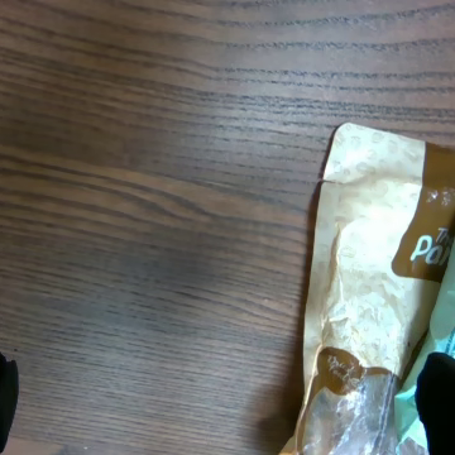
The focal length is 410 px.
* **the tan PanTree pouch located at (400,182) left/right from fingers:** 0.090 meters to the right
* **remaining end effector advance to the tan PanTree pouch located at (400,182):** 0.107 meters
